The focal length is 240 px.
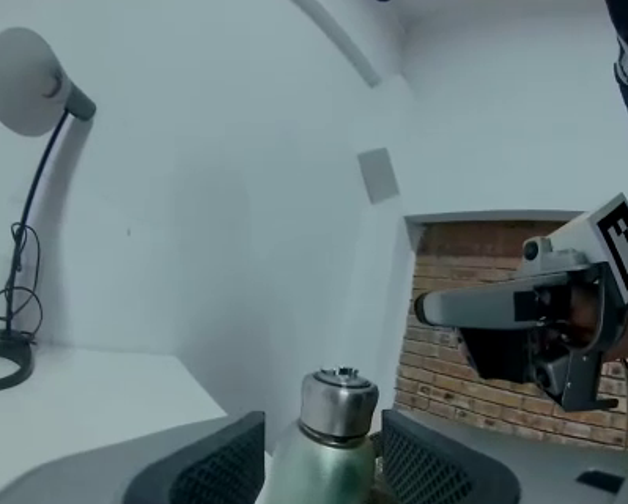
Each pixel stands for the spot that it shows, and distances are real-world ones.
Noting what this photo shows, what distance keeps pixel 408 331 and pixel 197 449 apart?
102.3cm

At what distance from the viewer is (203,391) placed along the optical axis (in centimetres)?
34.6

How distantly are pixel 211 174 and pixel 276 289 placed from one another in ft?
1.175

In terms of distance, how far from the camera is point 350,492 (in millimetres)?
102

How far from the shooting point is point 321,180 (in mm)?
856

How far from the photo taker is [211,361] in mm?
532

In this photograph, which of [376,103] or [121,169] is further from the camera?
[376,103]

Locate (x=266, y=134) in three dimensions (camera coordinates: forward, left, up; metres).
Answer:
(0.699, 0.141, 0.356)

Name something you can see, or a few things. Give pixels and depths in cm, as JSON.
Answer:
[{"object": "metal lid", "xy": [337, 402], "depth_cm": 12.2}]

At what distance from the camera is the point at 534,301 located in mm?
102

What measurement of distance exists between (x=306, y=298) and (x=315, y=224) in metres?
0.255

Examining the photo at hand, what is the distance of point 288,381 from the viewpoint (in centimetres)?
69.9

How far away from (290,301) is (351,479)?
0.629m

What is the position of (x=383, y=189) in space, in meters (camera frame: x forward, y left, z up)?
(0.982, -0.287, 0.267)

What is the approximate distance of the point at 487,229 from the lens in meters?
0.826

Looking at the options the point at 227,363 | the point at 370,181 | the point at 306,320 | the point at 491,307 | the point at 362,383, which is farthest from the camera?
the point at 370,181

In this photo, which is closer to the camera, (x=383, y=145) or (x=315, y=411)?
(x=315, y=411)

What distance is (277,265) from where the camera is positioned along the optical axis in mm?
701
